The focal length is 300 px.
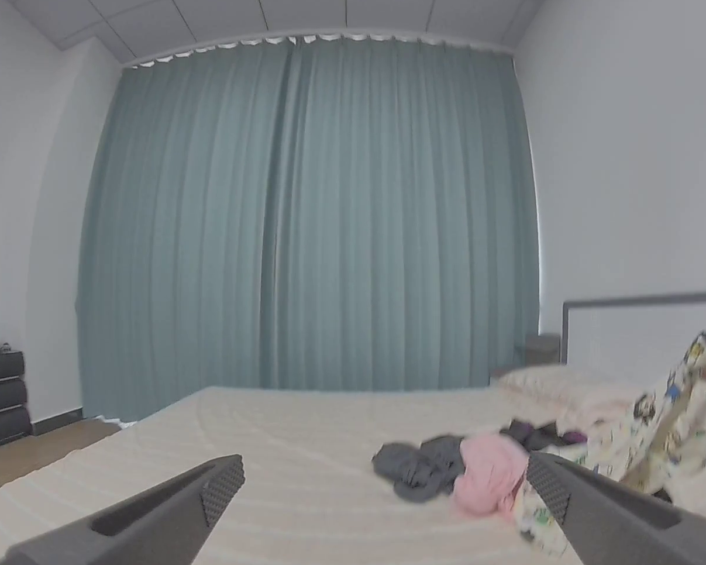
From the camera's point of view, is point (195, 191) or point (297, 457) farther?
point (195, 191)

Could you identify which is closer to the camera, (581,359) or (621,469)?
(621,469)

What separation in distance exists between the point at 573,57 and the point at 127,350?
11.238 feet

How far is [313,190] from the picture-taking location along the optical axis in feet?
6.225

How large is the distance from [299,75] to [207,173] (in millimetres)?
965

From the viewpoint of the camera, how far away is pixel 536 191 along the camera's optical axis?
185.3 centimetres

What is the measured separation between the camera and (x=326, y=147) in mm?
1927

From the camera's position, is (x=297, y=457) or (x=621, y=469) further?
(x=297, y=457)

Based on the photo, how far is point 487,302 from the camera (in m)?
1.814

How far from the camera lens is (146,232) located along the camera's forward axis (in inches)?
75.64

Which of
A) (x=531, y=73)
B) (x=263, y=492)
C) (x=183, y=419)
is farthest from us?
(x=531, y=73)

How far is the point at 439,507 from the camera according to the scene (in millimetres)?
486

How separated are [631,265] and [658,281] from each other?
175 millimetres

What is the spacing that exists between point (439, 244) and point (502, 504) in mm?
1577

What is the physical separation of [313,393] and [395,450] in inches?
34.23

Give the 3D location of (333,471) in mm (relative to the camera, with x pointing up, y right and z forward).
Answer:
(-458, -56, 656)

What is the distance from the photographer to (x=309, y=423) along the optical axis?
3.292ft

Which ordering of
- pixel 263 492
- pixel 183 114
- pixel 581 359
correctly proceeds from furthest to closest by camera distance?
pixel 183 114 > pixel 581 359 > pixel 263 492

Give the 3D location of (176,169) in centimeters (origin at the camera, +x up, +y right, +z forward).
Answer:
(80.7, -125.0, 195.3)

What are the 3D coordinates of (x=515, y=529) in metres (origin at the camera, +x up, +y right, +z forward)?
(-0.433, 0.279, 0.383)

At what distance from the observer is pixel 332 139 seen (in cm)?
193.2

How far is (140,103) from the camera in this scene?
2.032m

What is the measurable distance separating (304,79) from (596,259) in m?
2.213
